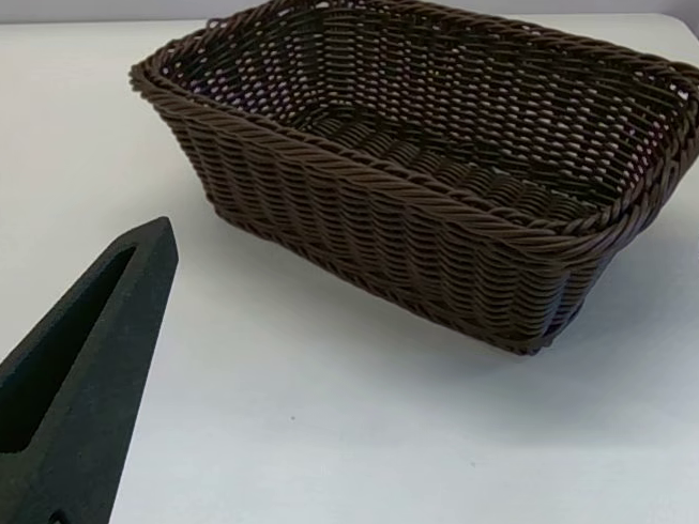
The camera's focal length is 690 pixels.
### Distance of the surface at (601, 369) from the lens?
33.7 centimeters

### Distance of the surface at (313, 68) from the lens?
51.2 centimeters

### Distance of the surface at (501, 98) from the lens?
44.3 centimeters

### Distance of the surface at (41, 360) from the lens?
9.1 centimeters

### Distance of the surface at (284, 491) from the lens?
29.6 centimeters

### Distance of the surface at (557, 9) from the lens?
69.0 centimeters

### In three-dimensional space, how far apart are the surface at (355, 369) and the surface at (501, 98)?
20.9 centimeters

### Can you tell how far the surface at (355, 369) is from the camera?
34.7 centimeters

